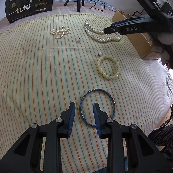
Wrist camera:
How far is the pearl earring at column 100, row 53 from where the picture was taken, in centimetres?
17.7 cm.
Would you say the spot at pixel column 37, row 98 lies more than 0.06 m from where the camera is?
Yes.
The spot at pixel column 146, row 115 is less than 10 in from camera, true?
Yes.
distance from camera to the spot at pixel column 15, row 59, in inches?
5.0 in.
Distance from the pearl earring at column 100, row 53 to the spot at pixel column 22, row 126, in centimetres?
21.8 cm.
